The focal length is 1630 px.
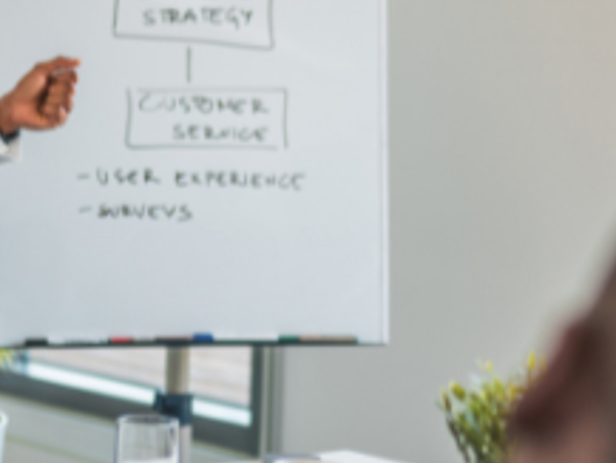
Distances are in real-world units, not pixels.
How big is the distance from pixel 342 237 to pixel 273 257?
135mm

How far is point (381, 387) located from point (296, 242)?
576 millimetres

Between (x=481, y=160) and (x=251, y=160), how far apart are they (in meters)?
0.56

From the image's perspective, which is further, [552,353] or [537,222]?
[537,222]

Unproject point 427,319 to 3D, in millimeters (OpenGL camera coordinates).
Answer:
(245, -180, -3397)

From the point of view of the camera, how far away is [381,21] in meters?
3.03

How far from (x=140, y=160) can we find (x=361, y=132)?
1.37 feet

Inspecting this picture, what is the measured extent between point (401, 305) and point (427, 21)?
593 millimetres

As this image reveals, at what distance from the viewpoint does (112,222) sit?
293 cm

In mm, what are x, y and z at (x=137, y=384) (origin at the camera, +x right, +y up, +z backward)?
(-414, -370, -3978)

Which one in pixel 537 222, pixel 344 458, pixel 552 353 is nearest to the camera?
pixel 552 353

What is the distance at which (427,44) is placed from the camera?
3.38m

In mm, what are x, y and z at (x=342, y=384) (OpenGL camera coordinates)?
(71, -325, -3519)

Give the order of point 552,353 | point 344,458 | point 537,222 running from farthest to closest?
point 537,222
point 344,458
point 552,353

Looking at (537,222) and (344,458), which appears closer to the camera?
(344,458)

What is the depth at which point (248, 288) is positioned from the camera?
298 cm

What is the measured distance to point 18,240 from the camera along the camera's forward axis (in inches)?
115

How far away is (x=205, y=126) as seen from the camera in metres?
2.95

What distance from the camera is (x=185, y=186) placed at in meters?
2.95

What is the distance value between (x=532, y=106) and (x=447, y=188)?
0.27 meters

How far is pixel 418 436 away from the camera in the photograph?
3.40m

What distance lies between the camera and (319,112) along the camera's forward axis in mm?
2999
